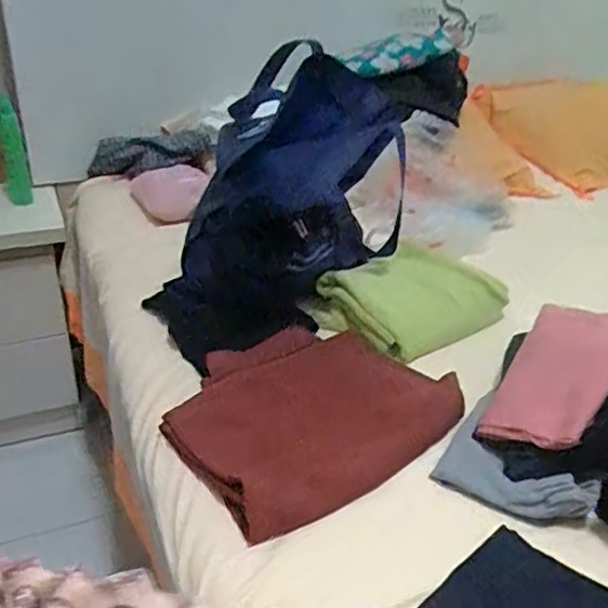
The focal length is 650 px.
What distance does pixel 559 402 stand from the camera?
647 mm

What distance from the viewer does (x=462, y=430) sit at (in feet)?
2.254

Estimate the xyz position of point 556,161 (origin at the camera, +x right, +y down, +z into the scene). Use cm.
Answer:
(57.7, -32.5, 147.7)

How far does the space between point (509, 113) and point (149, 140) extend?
0.896 metres

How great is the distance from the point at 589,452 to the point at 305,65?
24.51 inches

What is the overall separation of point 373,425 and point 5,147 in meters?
0.937

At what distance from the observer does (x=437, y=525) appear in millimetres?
629

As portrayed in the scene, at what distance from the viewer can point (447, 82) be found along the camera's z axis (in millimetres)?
1376

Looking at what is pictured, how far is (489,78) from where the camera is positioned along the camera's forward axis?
1.723 m

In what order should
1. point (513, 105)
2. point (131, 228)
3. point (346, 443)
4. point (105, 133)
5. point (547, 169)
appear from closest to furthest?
point (346, 443) → point (131, 228) → point (105, 133) → point (547, 169) → point (513, 105)

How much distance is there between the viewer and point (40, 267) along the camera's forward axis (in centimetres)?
114.1

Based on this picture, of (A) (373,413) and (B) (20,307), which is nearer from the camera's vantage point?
(A) (373,413)

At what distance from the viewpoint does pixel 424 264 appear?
0.952 metres

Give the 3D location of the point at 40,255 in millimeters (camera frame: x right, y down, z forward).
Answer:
(-461, -84, 1132)

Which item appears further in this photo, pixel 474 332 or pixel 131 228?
pixel 131 228

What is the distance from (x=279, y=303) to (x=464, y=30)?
42.06 inches

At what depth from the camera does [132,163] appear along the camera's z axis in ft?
4.297

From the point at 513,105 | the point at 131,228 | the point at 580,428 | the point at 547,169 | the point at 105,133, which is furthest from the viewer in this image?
the point at 513,105

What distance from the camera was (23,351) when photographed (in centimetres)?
121.1

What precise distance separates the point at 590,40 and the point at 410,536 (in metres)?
1.698

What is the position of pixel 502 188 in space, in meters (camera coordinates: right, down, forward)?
(0.396, -0.230, 1.290)

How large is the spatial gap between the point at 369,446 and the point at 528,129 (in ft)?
3.672

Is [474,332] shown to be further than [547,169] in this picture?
No
